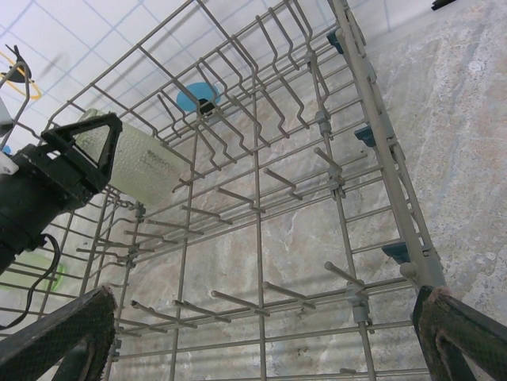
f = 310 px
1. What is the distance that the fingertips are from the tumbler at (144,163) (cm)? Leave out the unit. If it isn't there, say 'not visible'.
28.8
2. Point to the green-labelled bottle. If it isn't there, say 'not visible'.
not visible
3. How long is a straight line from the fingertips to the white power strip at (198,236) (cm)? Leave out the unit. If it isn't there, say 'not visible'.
not visible
